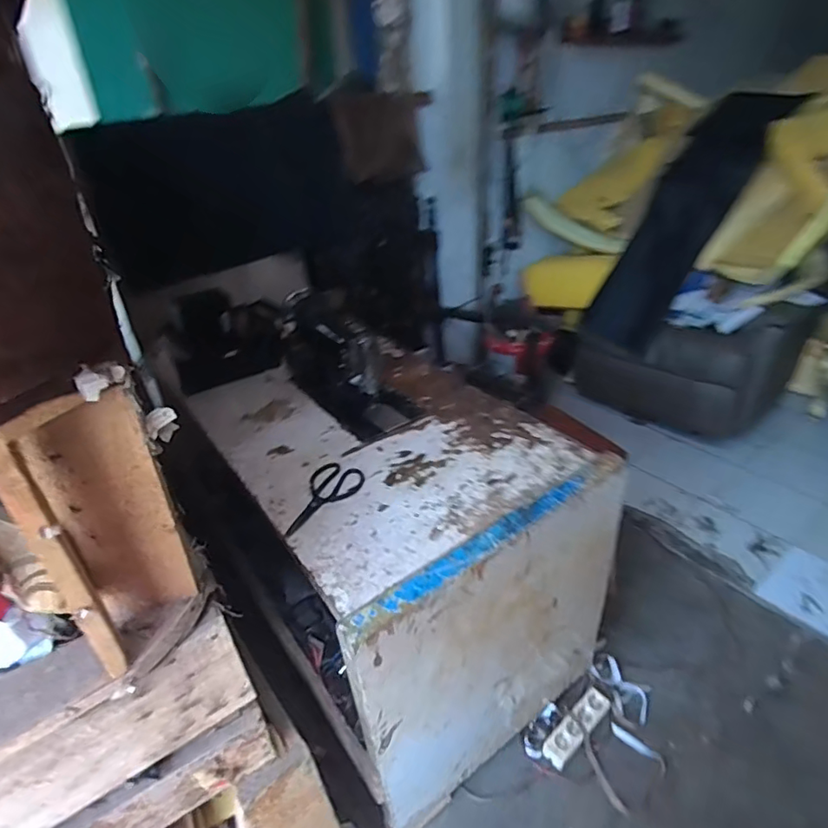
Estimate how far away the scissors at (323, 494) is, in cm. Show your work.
Edge pixels: (284, 534), (365, 480)
Actual size parallel to the image plane: about 17.9 cm
Size in pixels = sqrt((365 - 284)^2 + (534 - 480)^2) = 97 px
Focal length: about 540 px
Depth = focal length * actual size / size in pixels = 540 * 17.9 / 97 = 99.6 cm
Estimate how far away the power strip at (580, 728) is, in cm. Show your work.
Edge pixels: (604, 694), (548, 762)
Actual size parallel to the image plane: about 20.8 cm
Size in pixels = sqrt((604 - 548)^2 + (762 - 694)^2) = 88 px
Depth = focal length * actual size / size in pixels = 540 * 20.8 / 88 = 127.6 cm
